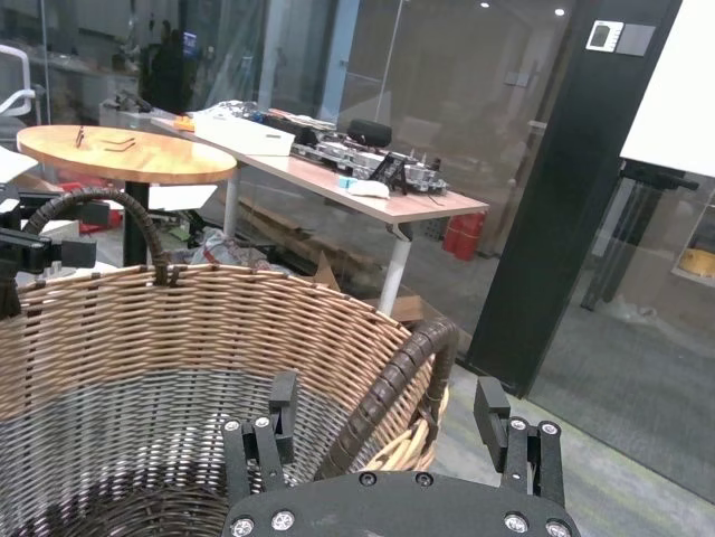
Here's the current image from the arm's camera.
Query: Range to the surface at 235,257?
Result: Maybe 1.98 metres.
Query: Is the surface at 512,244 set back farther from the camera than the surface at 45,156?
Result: yep
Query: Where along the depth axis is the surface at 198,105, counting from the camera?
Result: Maybe 3.21 metres.
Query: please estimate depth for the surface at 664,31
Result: Approximately 1.30 metres.
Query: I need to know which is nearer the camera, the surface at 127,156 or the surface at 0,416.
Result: Pretty sure it's the surface at 0,416.
